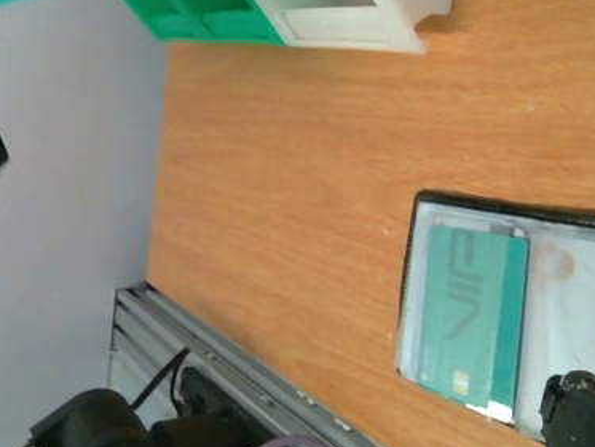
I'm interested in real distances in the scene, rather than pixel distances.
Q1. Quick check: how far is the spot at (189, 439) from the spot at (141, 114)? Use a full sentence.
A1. The Euclidean distance from the spot at (189, 439) to the spot at (141, 114) measures 16.0 inches.

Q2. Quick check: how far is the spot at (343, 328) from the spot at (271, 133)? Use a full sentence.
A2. The Euclidean distance from the spot at (343, 328) to the spot at (271, 133) measures 6.4 inches.

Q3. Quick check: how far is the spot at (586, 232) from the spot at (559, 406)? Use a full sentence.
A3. The Euclidean distance from the spot at (586, 232) to the spot at (559, 406) measures 7.7 inches.

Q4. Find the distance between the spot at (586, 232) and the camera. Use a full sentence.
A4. Seen from the camera, the spot at (586, 232) lies at a depth of 10.7 inches.

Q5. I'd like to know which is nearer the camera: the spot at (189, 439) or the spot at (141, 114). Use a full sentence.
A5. Comparing how far the spot at (189, 439) and the spot at (141, 114) are from the camera, the nearer is the spot at (189, 439).

